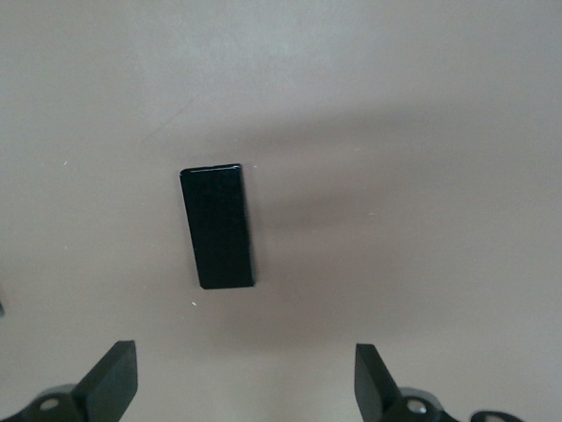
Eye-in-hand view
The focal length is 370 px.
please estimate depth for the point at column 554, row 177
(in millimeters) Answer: around 422 mm
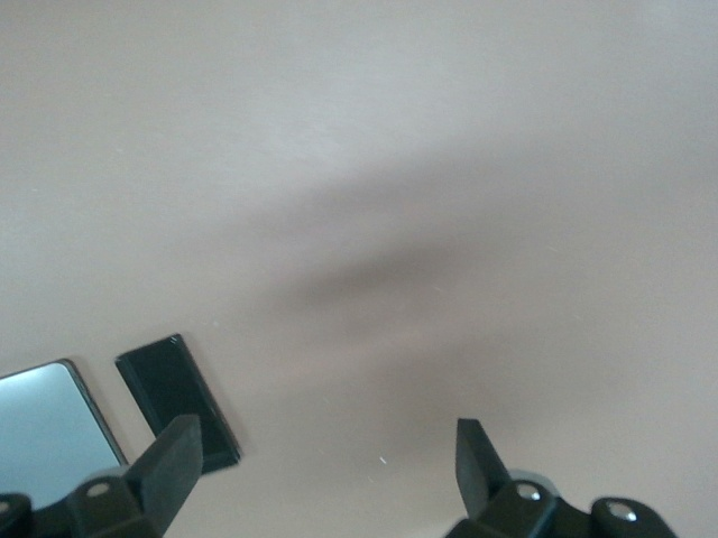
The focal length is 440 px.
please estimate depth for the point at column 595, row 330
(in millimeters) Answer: around 444 mm
